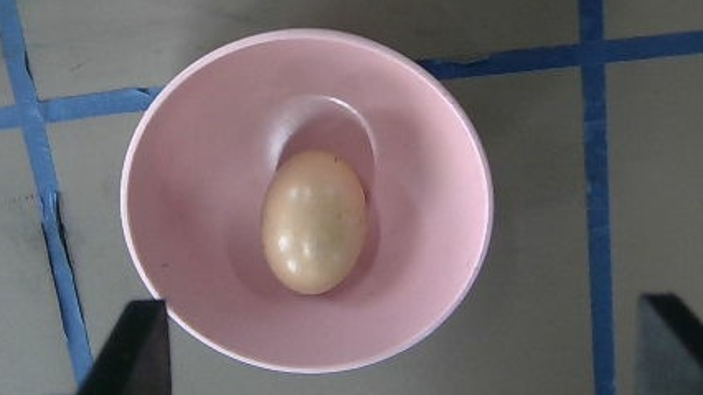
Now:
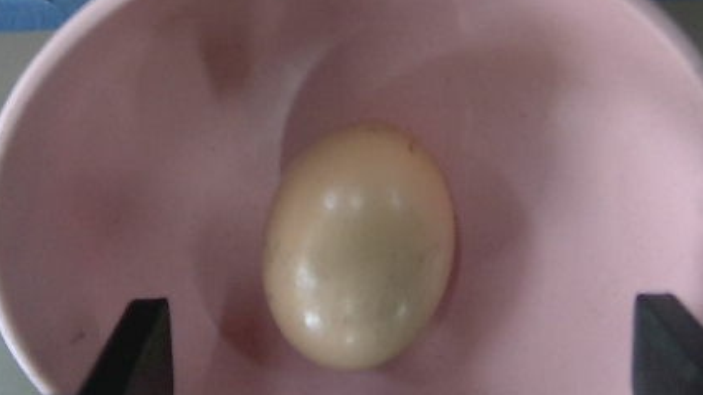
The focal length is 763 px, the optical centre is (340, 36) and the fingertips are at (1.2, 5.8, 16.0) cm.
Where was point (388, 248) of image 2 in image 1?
[326, 218]
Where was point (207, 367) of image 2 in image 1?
[231, 294]
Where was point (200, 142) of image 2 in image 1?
[228, 168]
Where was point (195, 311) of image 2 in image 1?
[225, 265]
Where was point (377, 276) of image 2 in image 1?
[320, 236]
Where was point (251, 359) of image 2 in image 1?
[256, 294]
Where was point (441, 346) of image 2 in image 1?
[370, 287]
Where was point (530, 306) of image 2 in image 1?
[415, 257]
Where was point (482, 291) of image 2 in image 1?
[392, 252]
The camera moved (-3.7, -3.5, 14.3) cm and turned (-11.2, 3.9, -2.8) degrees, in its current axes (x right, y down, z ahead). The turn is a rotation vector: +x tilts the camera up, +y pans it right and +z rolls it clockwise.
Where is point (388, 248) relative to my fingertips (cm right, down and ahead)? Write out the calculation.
Same point in image 1: (326, 218)
Lens distortion: small
Corrected for the turn = (326, 218) rotated by (11.2, -3.9, 2.8) degrees = (270, 64)
Shift in y = 64 - 248 = -184 px
Pixels from centre = 64 - 36 = 28 px
Depth = (focal length × move down - pixels from centre × move ahead) / shift = (763 × (-3.5) - 28 × 14.3) / (-184) = (-2670.5 - 400.4) / (-184) = -3070.9 / (-184) = 16.7 cm
Right of the camera = (x - centre x) × depth / focal length = (388 - 340) × 16.7 / 763 = 1.1 cm
Down from the camera = (y - centre y) × depth / focal length = (248 - 36) × 16.7 / 763 = 4.6 cm
From the fingertips = (right, down, depth) - fingertips = (1.1, 4.6, 16.7) - (1.2, 5.8, 16.0) = (-0.1, -1.2, 0.7) cm
Would closing now pinch that exact spot? maybe
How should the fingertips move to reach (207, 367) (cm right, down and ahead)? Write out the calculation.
Same point in image 1: (231, 294)
Lens distortion: small
Corrected for the turn = (231, 294) rotated by (11.2, -3.9, 2.8) degrees = (175, 132)
Shift in y = 132 - 367 = -235 px
Pixels from centre = 132 - 36 = 96 px
Depth = (focal length × move down - pixels from centre × move ahead) / shift = (763 × (-3.5) - 96 × 14.3) / (-235) = (-2670.5 - 1372.8) / (-235) = -4043.3 / (-235) = 17.2 cm
Right of the camera = (x - centre x) × depth / focal length = (207 - 340) × 17.2 / 763 = -3.0 cm
Down from the camera = (y - centre y) × depth / focal length = (367 - 36) × 17.2 / 763 = 7.5 cm
From the fingertips = (right, down, depth) - fingertips = (-3.0, 7.5, 17.2) - (1.2, 5.8, 16.0) = (-4.2, 1.7, 1.2) cm
Would closing now pinch that exact spot? maybe
